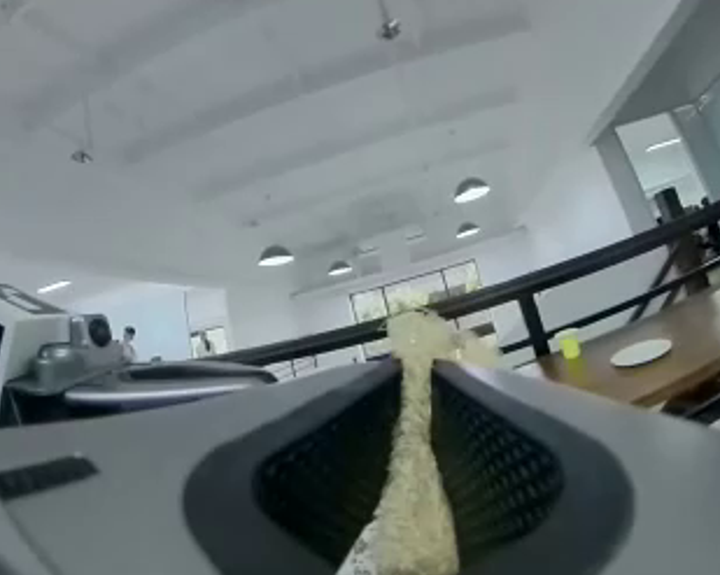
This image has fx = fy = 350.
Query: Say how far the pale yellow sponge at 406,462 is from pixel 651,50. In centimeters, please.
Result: About 294.9 centimeters.
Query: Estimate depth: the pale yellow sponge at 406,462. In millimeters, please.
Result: Close to 117 millimeters.
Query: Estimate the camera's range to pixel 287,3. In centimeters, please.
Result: It's about 239.9 centimeters away.
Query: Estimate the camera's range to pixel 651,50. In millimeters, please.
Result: 1542 millimeters, roughly.
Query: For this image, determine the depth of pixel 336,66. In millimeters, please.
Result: 3406 millimeters, roughly.
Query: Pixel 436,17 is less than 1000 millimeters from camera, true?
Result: no
